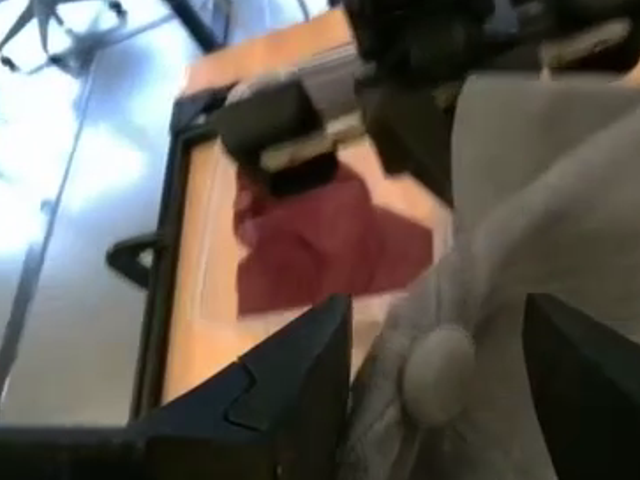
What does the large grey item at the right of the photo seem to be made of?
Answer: It seems to be made of fabric.
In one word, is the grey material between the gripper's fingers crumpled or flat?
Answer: Crumpled
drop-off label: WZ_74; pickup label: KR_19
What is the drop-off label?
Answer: The drop-off label is WZ_74.
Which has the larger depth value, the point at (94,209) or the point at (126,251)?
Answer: The point at (94,209) is further away.
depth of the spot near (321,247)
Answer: It's about 42.3 centimeters away.
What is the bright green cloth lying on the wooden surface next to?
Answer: The cloth on the wooden surface is dark red, not bright green, and it lies next to a black robotic device.
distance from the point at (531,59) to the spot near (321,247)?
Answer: roughly 23.4 centimeters
